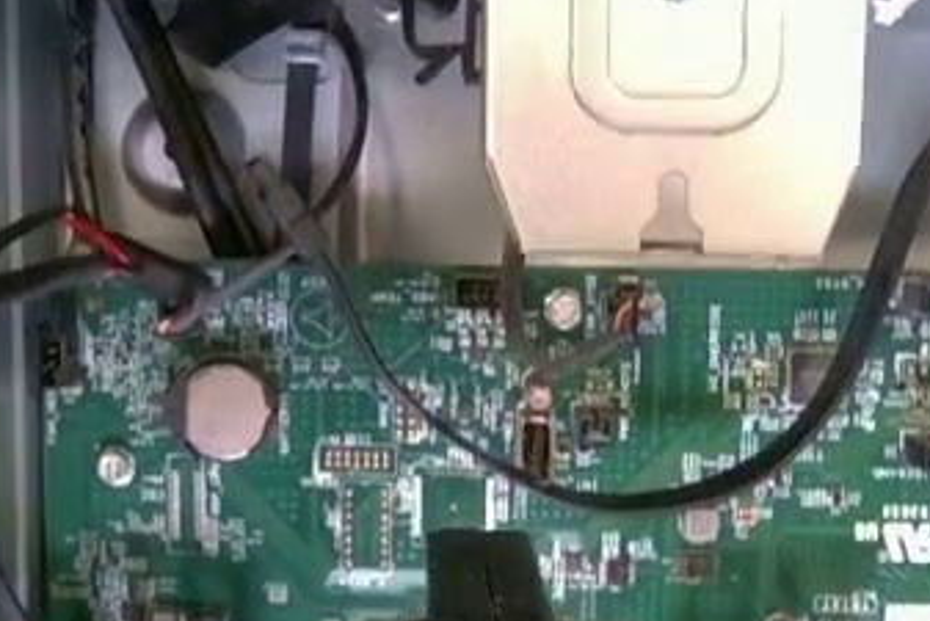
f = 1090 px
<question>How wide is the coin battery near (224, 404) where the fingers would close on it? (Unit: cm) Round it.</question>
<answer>about 2 centimetres</answer>
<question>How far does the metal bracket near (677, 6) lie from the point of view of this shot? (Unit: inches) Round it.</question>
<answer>about 5 inches</answer>
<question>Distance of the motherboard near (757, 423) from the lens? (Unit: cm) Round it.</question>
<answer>about 22 centimetres</answer>
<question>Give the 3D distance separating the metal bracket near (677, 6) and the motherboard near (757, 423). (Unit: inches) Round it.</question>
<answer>about 5 inches</answer>
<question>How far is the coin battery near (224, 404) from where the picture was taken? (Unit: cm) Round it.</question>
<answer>about 23 centimetres</answer>
